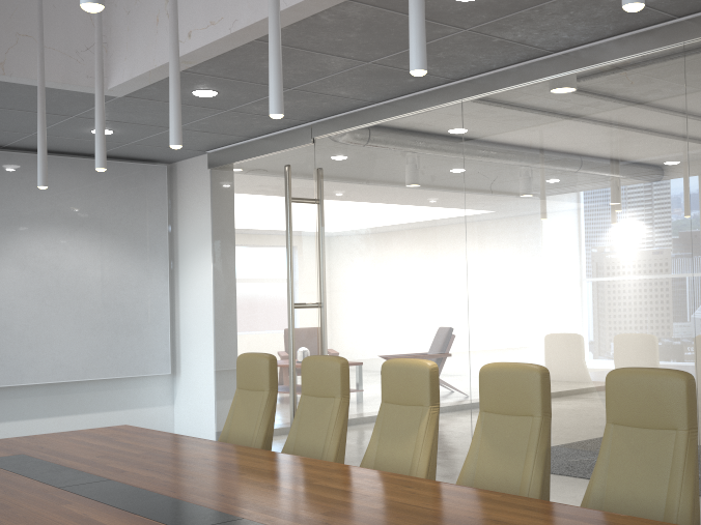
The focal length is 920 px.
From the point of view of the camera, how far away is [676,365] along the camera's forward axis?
582cm

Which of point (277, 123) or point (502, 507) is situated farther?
point (277, 123)

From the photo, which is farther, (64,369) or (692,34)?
(64,369)

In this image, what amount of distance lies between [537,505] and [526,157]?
12.1 ft

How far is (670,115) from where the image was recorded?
231 inches

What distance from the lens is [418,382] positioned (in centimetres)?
513

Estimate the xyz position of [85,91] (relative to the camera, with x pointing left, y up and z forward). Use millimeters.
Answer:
(2113, 1367, 7503)

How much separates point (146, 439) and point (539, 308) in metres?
2.92

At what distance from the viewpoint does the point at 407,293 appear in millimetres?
7867

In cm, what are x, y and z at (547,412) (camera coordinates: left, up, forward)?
(-97, -74, 447)

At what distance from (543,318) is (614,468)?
107 inches

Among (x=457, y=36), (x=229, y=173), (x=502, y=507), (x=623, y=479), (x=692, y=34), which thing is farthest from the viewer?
(x=229, y=173)

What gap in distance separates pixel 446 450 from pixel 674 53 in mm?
3565

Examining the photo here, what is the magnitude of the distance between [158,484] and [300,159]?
5159 mm

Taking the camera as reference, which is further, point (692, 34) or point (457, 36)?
point (457, 36)

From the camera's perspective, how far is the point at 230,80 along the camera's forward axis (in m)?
7.25

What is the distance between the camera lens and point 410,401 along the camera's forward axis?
5184mm

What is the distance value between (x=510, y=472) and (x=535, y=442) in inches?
8.1

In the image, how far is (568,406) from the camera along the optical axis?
6.50 metres

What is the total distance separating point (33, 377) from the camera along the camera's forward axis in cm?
996

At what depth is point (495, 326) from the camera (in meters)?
7.06

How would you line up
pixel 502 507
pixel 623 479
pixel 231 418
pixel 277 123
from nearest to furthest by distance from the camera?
pixel 502 507 → pixel 623 479 → pixel 231 418 → pixel 277 123

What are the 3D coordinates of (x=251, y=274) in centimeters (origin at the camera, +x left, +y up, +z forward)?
(104, -13, 980)
